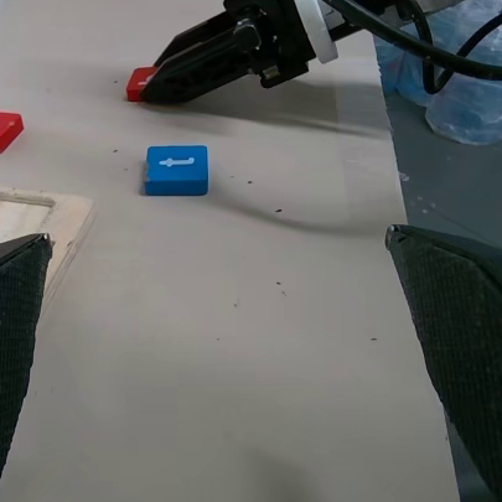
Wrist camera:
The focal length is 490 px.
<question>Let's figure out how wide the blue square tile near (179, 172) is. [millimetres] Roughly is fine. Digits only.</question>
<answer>30</answer>
